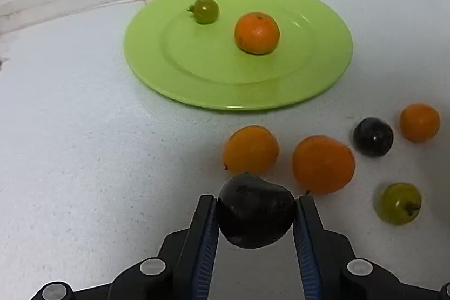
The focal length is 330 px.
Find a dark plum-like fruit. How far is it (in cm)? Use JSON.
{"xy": [254, 211], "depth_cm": 10.7}
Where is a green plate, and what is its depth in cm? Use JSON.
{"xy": [192, 62], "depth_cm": 28.9}
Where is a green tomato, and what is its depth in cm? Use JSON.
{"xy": [398, 204], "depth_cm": 18.5}
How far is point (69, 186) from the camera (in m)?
0.203
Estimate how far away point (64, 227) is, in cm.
18.2
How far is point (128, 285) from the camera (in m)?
0.069
